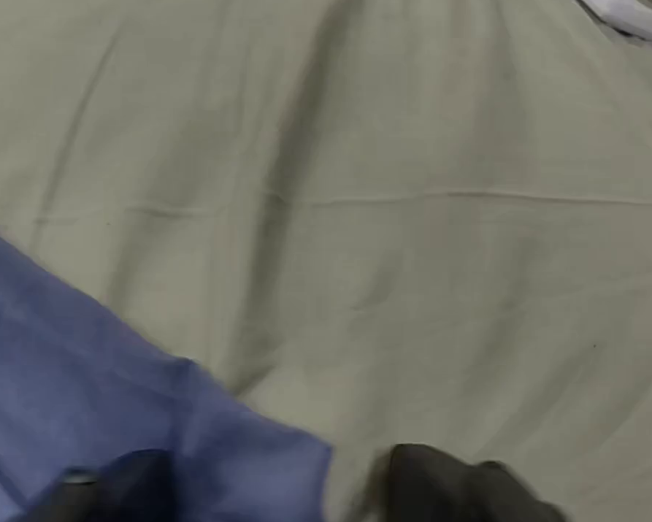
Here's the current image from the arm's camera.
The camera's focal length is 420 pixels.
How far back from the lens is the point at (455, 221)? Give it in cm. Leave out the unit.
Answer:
13.8
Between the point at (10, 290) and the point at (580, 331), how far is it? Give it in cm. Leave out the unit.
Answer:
19.2
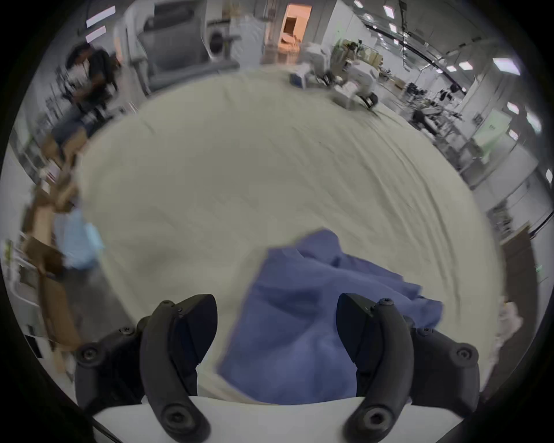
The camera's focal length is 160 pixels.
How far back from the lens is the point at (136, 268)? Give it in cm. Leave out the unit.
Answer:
14.6
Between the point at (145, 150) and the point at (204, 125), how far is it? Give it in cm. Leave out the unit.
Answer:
12.9
